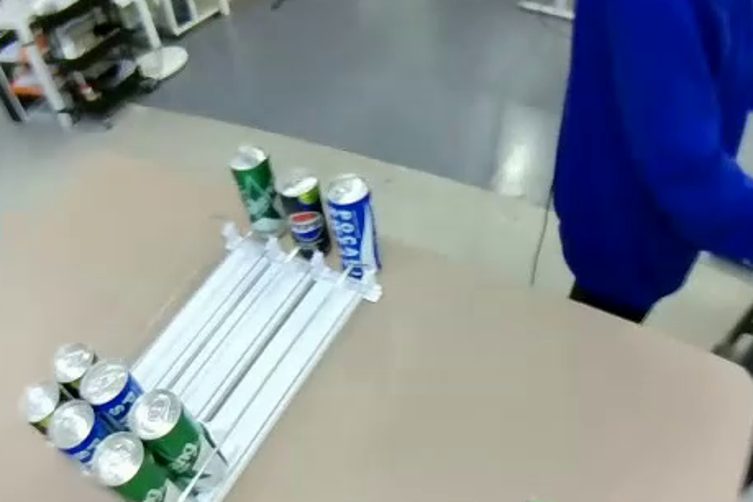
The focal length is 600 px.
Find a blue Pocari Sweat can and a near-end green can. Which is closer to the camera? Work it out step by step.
Blue Pocari Sweat can: pixel (348, 197), depth: about 66.1 cm
Near-end green can: pixel (181, 443), depth: about 52.5 cm
Compare the depths: 52.5 < 66.1
Closer to the camera: near-end green can
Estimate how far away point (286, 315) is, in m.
0.73
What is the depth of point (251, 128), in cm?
254.2
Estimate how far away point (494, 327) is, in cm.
68.6
